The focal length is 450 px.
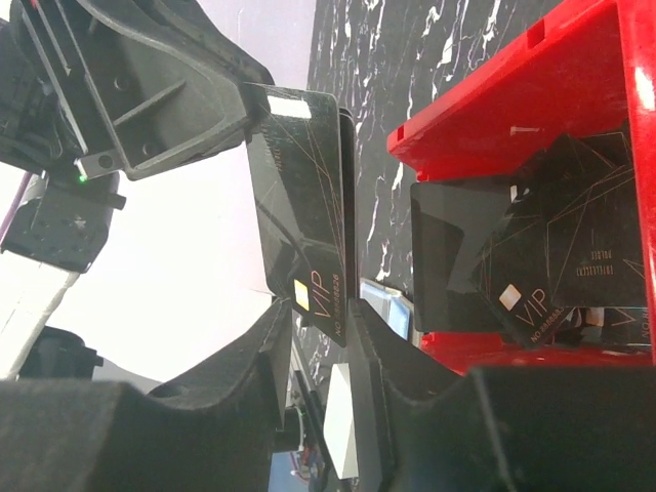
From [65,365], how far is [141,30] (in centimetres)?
40.7

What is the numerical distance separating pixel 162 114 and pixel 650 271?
17.2 cm

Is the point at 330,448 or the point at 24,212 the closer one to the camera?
the point at 24,212

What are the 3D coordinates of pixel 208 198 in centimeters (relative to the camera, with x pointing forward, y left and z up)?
(80.9, 21.8, 8.7)

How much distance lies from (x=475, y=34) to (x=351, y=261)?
223 millimetres

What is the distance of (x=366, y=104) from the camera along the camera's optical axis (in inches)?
18.40

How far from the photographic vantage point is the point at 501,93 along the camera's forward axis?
0.16 m

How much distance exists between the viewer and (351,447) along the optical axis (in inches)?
17.53

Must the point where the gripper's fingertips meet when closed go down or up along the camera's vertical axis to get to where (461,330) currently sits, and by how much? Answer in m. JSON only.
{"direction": "down", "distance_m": 0.024}

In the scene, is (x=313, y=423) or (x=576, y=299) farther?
(x=313, y=423)

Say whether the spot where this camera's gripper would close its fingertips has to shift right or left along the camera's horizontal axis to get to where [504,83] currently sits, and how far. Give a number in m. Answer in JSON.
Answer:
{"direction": "right", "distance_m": 0.062}

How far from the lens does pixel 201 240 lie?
0.84 meters

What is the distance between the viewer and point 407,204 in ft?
1.23

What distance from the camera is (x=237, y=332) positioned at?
3.121 feet

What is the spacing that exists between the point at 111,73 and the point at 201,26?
1.80 inches

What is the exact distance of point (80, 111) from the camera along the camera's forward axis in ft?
0.64

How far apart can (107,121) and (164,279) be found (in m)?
0.71

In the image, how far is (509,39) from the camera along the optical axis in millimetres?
256

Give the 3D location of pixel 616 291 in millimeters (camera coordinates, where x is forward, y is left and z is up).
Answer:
(171, -112, -18)

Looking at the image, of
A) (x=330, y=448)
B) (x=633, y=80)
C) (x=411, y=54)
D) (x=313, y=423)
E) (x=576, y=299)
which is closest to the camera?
(x=633, y=80)

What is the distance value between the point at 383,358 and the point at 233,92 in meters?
0.10

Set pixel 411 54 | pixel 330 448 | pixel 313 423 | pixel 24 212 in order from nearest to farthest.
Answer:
1. pixel 24 212
2. pixel 411 54
3. pixel 330 448
4. pixel 313 423

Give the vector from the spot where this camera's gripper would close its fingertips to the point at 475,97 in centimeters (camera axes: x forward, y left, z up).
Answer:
(1.2, -5.6, 7.4)

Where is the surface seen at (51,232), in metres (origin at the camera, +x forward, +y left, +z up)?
(0.296, 0.187, 0.009)

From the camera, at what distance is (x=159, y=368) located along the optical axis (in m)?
0.94

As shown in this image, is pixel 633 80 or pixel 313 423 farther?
pixel 313 423

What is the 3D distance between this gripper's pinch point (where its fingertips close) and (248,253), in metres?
0.74
